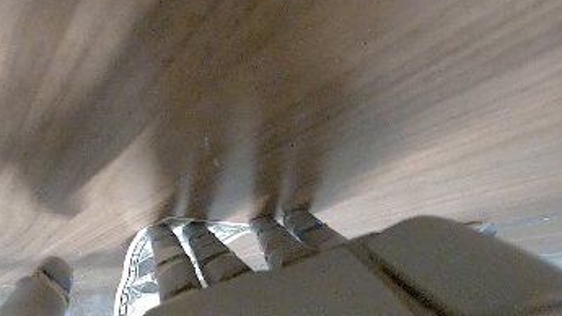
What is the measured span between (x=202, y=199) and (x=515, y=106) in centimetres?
11.4

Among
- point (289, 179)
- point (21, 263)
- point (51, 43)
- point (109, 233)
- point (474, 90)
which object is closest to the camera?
point (51, 43)

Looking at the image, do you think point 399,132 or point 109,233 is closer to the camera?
point 399,132

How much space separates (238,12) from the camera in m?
0.067

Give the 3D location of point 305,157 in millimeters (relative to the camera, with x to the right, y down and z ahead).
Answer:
(7, 0, 138)

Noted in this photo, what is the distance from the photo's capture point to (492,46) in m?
0.094

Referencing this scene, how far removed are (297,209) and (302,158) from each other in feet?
0.225

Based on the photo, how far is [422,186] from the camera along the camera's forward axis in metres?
0.202

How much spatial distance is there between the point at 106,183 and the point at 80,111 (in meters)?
0.056

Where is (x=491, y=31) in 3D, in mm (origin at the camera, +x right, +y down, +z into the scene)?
(40, -23, 89)

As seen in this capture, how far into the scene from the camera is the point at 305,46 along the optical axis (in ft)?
0.262

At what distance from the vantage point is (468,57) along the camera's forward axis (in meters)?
0.096

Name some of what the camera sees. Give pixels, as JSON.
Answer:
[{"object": "bill", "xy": [137, 279]}]

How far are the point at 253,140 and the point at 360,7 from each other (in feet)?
0.178

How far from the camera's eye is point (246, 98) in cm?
9.4

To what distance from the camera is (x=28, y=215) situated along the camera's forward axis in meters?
0.160

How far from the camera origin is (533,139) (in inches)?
6.17

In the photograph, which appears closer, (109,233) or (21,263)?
(109,233)
